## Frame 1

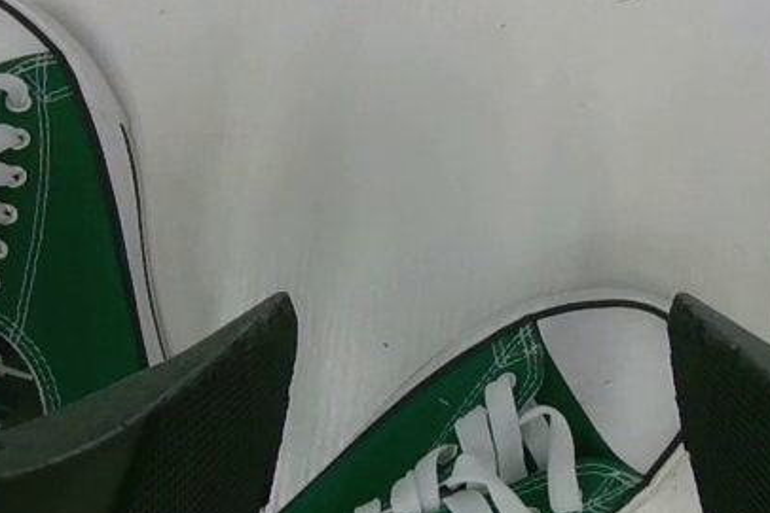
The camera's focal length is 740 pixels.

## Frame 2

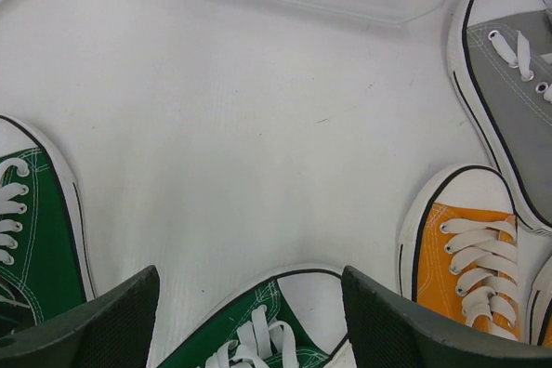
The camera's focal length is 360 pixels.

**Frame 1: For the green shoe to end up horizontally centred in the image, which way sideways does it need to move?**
Right.

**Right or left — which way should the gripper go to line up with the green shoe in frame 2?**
Left.

